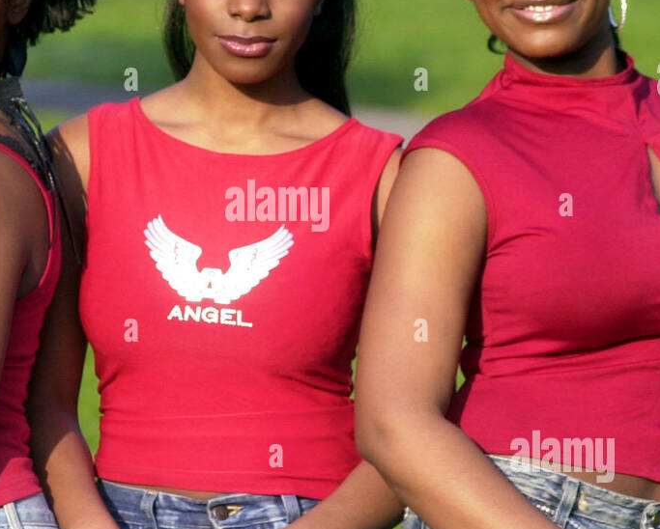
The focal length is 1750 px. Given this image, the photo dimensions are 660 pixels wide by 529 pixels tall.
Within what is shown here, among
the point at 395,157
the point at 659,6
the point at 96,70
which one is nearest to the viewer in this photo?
the point at 395,157

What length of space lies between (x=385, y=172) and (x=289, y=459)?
50cm

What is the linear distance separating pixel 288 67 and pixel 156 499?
773 millimetres

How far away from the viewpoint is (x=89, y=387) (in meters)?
7.36

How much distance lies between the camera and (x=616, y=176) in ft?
8.43

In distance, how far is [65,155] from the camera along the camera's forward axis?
2870 millimetres

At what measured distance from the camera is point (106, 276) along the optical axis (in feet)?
9.21

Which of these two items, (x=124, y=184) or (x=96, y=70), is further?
(x=96, y=70)

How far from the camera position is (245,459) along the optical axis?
2754mm

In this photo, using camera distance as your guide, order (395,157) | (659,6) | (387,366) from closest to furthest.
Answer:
(387,366)
(395,157)
(659,6)

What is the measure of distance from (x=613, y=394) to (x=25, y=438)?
2.91ft

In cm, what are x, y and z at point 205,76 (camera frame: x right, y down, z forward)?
(-21, -32, 296)

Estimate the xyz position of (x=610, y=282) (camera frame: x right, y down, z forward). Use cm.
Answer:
(39, 2, 246)

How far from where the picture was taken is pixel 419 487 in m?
2.44

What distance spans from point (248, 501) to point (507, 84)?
30.1 inches

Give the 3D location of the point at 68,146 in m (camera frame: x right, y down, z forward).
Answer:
(-0.43, -0.20, 2.89)

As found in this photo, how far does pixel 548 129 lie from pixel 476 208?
0.21m

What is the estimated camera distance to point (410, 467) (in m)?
2.44

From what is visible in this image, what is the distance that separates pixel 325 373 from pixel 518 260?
47 cm

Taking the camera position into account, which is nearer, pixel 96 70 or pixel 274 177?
pixel 274 177

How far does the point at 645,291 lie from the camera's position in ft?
8.10

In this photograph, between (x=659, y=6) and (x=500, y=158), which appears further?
(x=659, y=6)

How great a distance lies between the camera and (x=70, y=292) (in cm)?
280
